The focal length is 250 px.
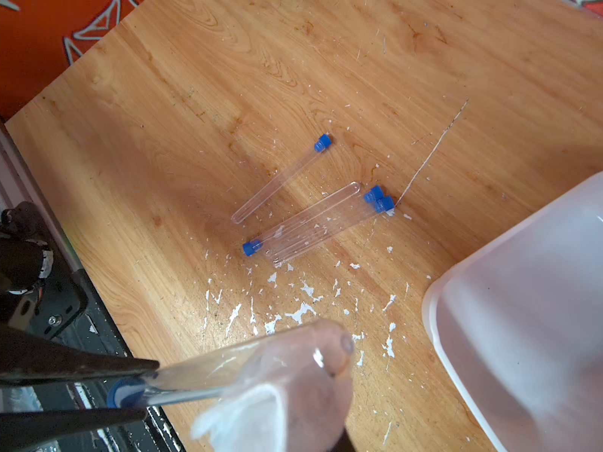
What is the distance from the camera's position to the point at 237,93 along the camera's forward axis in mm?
384

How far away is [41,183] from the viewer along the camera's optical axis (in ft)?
1.338

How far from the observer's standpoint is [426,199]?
0.304 metres

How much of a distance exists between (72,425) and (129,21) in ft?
1.937

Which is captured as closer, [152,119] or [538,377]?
[538,377]

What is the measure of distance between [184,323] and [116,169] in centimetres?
24.7

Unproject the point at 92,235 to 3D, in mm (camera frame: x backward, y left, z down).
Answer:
(-372, 300, 13)

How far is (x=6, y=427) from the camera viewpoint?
10.2cm

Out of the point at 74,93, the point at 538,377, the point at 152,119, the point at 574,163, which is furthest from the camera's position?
the point at 74,93

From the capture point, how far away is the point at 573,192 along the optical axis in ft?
0.717

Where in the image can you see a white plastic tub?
(446, 351)

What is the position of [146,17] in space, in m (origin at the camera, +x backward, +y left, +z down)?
(-0.454, 0.279, -0.351)

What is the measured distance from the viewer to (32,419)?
106 millimetres

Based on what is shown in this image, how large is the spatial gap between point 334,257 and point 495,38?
357 millimetres

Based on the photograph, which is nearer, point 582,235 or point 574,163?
point 582,235

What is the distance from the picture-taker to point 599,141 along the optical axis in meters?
0.286

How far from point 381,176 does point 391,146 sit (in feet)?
0.136

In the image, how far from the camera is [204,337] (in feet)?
1.028
